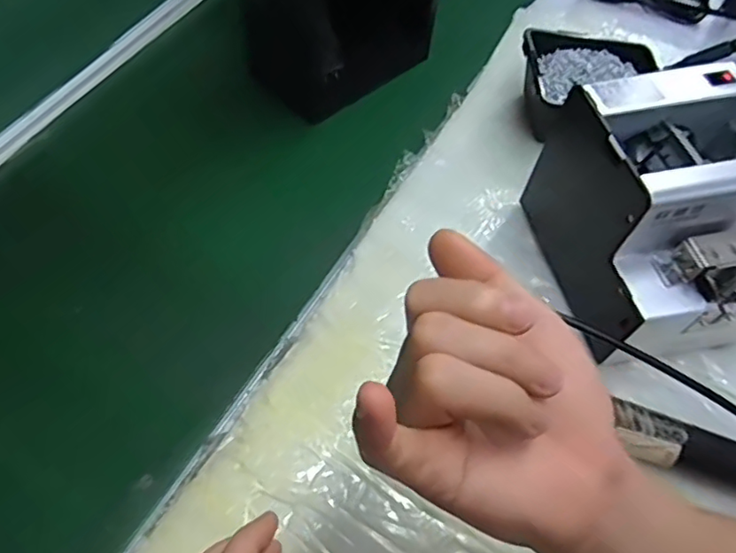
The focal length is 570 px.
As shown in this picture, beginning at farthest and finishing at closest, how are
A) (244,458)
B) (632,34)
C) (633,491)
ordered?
(632,34), (244,458), (633,491)

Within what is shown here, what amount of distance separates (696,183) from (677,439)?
7.00 inches

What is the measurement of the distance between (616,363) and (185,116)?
610 mm

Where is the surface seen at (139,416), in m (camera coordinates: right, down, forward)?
(-0.329, 0.199, 0.753)

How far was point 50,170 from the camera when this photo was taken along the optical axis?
2.383 ft

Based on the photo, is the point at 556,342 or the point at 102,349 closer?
the point at 556,342

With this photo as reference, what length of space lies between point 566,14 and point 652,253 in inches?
17.35

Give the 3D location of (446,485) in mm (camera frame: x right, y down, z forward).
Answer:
(26, 75, 202)

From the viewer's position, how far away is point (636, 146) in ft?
1.70

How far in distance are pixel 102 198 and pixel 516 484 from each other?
0.73m

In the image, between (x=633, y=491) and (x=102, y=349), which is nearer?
(x=633, y=491)

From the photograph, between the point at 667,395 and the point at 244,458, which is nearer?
the point at 244,458

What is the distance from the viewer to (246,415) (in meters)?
0.45

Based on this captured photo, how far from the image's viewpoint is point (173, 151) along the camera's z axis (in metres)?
0.78

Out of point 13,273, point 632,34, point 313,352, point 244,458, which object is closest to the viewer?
point 244,458

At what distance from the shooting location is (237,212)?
0.82 meters

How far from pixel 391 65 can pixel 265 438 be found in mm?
428

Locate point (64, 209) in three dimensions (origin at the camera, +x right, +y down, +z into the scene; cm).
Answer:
(-42.7, -9.4, 74.1)

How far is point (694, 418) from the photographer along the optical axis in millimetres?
488

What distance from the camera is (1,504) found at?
0.61 meters

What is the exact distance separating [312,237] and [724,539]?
627mm

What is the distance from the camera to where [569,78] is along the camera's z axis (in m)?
0.62

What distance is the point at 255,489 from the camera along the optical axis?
41.0 centimetres
